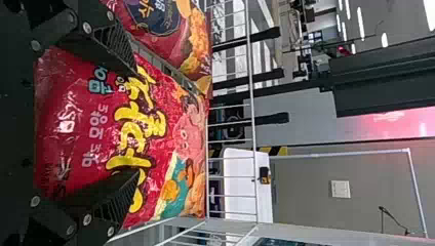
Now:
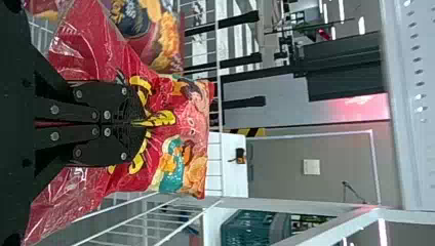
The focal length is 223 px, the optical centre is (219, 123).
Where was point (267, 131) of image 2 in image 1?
[290, 150]
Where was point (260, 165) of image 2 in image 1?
[283, 186]
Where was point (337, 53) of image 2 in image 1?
[368, 65]
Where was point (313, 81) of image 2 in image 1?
[341, 95]
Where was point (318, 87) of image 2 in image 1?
[347, 101]
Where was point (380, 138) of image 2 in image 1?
[420, 158]
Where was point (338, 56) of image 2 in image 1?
[369, 68]
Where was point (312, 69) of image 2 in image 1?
[341, 82]
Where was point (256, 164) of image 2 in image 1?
[279, 184]
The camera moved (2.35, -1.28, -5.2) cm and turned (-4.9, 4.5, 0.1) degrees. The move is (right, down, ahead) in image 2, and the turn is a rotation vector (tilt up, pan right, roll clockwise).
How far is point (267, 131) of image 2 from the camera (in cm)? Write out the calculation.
Same point in image 1: (290, 150)
Lens distortion: small
Corrected for the turn = (290, 150) rotated by (4.9, -4.5, -0.1) degrees = (271, 130)
Shift in x = 271 - 267 = 4 px, too small to triangulate
Depth by eye: about 199.3 cm
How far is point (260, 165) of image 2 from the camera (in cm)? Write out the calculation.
Same point in image 1: (283, 186)
Lens distortion: small
Corrected for the turn = (283, 186) rotated by (4.9, -4.5, -0.1) degrees = (263, 165)
Shift in x = 263 - 260 = 3 px, too small to triangulate
Depth by eye: about 194.0 cm
